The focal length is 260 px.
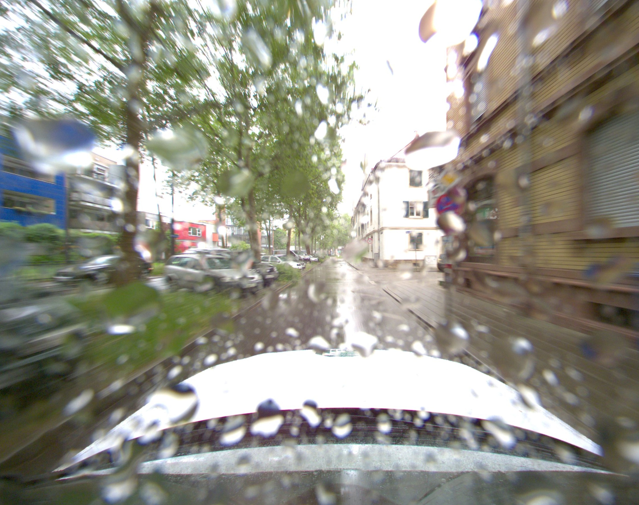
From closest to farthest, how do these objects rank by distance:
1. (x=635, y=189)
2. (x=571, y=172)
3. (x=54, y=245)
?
(x=635, y=189)
(x=571, y=172)
(x=54, y=245)

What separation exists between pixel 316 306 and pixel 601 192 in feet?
20.7

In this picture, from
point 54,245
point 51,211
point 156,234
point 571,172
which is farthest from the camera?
point 156,234

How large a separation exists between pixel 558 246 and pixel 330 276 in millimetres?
12626

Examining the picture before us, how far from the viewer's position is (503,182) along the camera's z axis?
20.5 feet

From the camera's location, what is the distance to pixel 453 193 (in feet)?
18.0

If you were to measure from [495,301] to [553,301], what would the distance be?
1687 millimetres

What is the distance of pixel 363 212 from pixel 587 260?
121 ft

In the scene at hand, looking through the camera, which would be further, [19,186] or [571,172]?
[19,186]

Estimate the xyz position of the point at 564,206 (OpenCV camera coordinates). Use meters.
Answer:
(4.72, -0.88, 4.68)

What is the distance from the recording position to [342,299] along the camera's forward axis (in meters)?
8.27

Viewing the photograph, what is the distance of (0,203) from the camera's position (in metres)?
21.1

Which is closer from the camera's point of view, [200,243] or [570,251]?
[570,251]

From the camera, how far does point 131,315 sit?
542 cm

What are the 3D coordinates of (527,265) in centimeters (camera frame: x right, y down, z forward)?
(473, 29, 557)

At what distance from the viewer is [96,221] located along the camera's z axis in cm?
2918

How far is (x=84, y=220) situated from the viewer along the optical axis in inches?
1099

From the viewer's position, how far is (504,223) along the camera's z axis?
249 inches

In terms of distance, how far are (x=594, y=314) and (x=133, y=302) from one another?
355 inches

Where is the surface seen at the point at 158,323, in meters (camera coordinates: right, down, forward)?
(-2.68, 1.17, 4.43)

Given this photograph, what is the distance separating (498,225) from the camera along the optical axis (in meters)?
6.47

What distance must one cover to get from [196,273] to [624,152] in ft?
35.0
